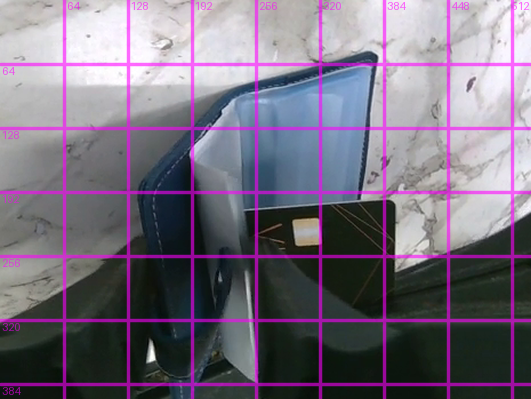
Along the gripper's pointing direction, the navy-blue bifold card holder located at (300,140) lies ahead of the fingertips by 0.062 m.
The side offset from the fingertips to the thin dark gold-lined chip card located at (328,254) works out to 0.042 m right.
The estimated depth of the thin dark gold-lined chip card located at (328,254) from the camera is 0.148 m.
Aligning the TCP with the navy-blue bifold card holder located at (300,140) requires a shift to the right.
